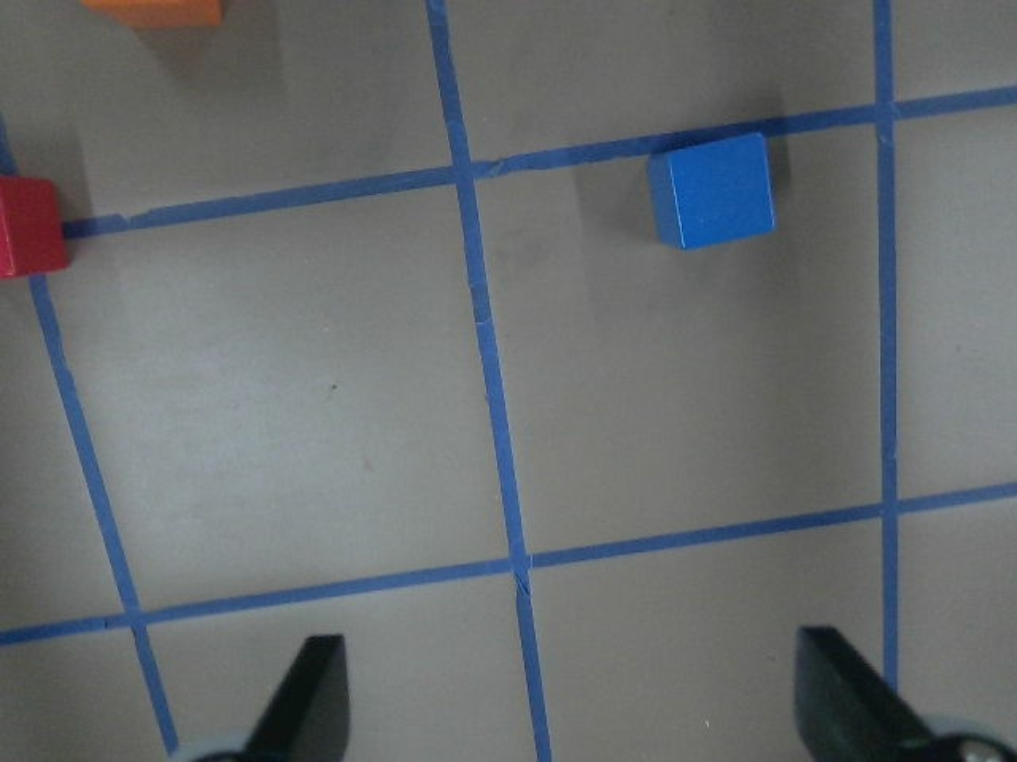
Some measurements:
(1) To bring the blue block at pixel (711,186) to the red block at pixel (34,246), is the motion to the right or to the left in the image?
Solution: Left
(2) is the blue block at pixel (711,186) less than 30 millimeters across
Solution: Nope
